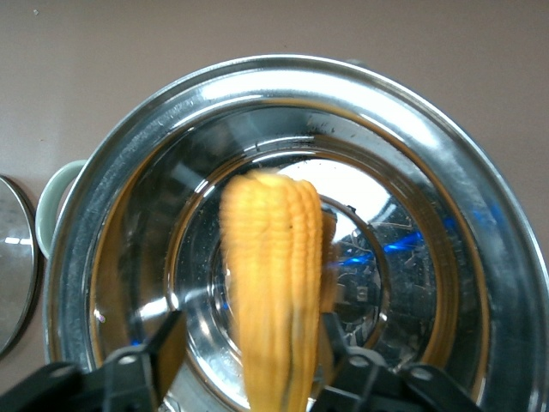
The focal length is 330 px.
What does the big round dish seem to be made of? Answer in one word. Metal
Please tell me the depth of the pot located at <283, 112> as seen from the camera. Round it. 7 inches.
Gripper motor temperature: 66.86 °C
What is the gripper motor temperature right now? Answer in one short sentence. The gripper motor temperature is 66.86 °C.
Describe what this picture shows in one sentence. A yellow ear of corn is between the black jaws of a gripper, over a shiny round metal dish on a plain surface.
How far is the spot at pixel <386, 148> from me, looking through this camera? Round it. 7 inches.
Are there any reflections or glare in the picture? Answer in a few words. Yes, bright glare and reflections
